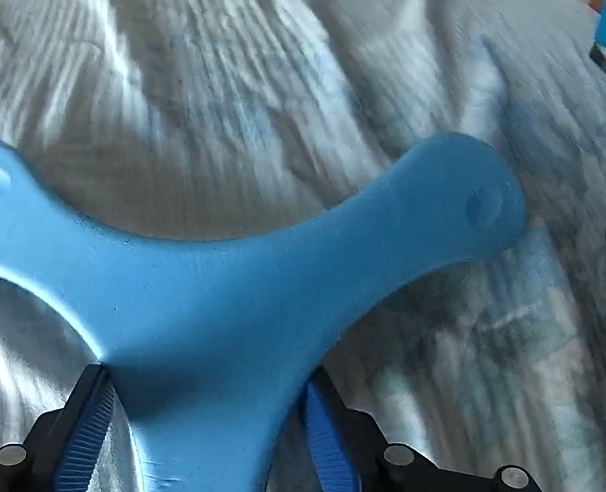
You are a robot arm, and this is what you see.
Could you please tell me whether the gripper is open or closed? Open, with its fingers apart
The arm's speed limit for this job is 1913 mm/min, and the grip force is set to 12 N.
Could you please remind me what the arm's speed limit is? 1913 mm/min
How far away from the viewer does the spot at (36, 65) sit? 8.0 in
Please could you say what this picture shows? It shows a blue boomerang-shaped object over a crumpled grey and blue cloth, with a gripper's fingers on either side of one arm.
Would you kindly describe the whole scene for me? A smooth blue object with rounded arms, shaped like a three-armed boomerang, fills much of the view. Two dark gripper fingers with blue ridged pads sit on either side of its lower arm. Behind it is a wrinkled grey and bluish cloth.
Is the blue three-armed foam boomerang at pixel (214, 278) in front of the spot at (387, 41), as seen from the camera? Yes
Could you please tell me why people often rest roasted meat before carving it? Resting helps the meat hold on to its juices when it is cut.
